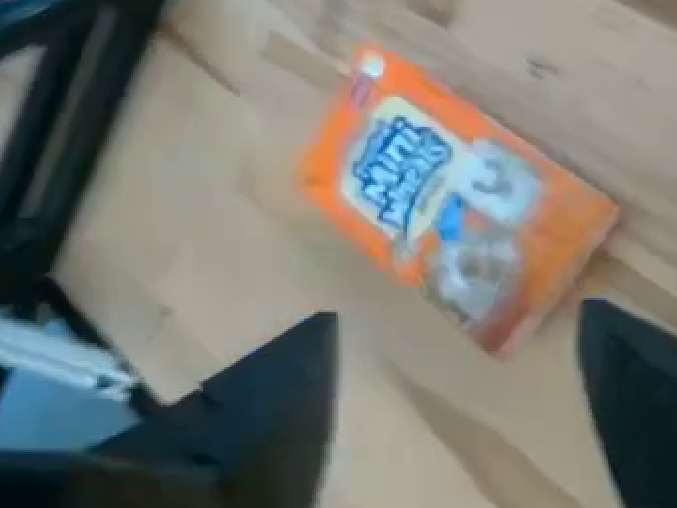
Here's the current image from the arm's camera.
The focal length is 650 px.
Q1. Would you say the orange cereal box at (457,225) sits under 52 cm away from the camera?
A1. Yes.

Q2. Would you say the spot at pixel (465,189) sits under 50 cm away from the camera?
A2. Yes.

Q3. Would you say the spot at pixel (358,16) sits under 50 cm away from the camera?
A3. Yes.

